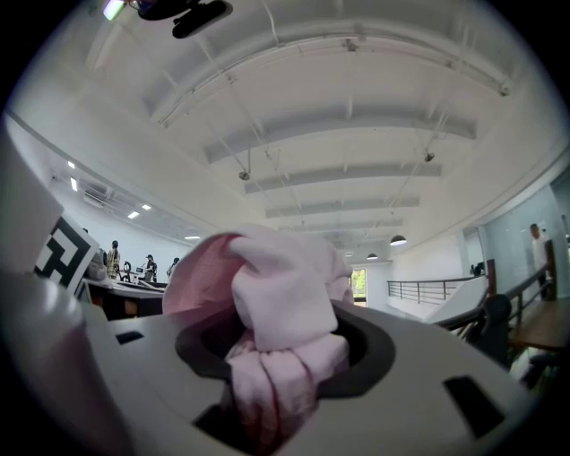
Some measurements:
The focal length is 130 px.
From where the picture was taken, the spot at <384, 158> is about 2.5 metres away.
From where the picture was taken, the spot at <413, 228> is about 3.8 metres away.
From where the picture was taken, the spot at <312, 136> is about 2.0 metres away.
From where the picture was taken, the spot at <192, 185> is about 2.3 metres away.
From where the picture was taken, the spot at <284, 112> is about 1.8 metres away.
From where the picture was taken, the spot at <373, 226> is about 4.7 metres away.
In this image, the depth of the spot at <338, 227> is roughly 5.4 metres.
